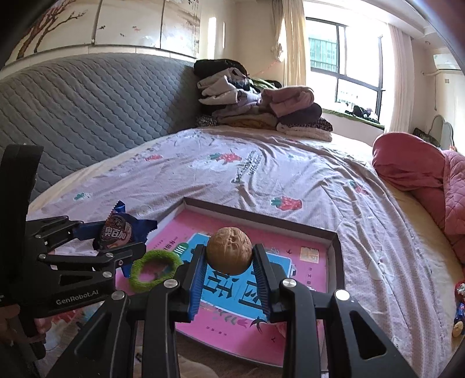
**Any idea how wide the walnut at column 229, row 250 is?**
Probably around 3.0cm.

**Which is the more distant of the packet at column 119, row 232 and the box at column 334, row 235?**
The box lies farther out.

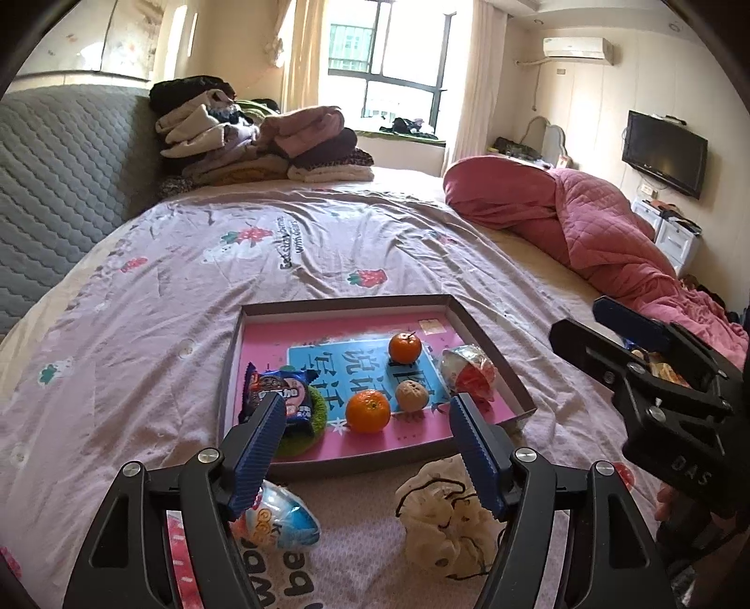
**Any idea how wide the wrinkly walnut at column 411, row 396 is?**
Probably around 3.0cm.

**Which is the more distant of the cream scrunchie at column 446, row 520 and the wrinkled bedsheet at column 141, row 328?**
The wrinkled bedsheet lies farther out.

